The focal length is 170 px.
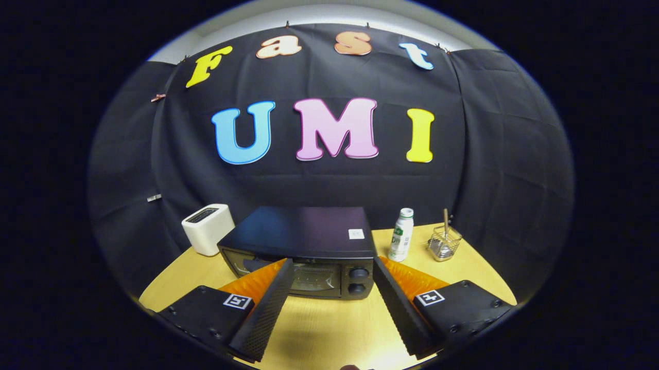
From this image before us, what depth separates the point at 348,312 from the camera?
0.29 meters

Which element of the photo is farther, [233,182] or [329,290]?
[233,182]

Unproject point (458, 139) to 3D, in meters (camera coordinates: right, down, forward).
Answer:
(0.788, -0.379, 0.801)

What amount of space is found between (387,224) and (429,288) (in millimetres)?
842

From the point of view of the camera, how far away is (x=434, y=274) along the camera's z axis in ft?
1.22

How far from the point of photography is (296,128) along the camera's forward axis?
2.253 feet

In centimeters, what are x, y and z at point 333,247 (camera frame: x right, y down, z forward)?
(0.0, 11.5, 28.5)

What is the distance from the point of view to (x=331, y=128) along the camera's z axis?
0.71 metres

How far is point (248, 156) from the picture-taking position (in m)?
0.69

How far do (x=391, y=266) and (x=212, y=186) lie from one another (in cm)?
88.0

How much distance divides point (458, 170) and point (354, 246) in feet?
3.25

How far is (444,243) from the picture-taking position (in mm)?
442

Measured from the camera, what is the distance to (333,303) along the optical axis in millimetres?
317

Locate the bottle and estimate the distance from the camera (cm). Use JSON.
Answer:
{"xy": [401, 234], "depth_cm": 44.0}

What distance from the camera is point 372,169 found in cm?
78.2

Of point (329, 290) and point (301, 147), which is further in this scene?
point (301, 147)

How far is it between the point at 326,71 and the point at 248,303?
921mm

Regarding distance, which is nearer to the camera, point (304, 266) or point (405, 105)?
point (304, 266)
